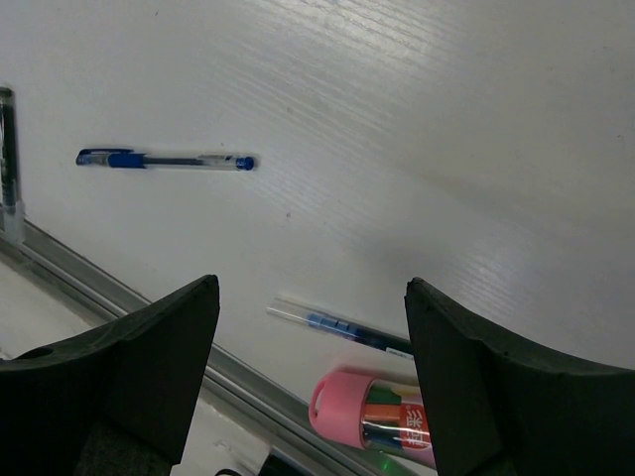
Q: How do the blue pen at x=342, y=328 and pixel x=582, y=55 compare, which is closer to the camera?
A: Pixel x=582, y=55.
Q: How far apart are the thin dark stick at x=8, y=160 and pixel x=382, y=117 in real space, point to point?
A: 31.8cm.
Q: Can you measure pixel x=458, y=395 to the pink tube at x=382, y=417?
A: 15.3cm.
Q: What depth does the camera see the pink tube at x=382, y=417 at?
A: 22.6cm.
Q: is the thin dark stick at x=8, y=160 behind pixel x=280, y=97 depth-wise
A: Yes.
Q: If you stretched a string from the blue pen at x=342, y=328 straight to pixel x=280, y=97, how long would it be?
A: 14.5cm.
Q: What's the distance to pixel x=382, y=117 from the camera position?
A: 19.8cm.
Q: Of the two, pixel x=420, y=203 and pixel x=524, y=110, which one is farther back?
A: Pixel x=420, y=203.
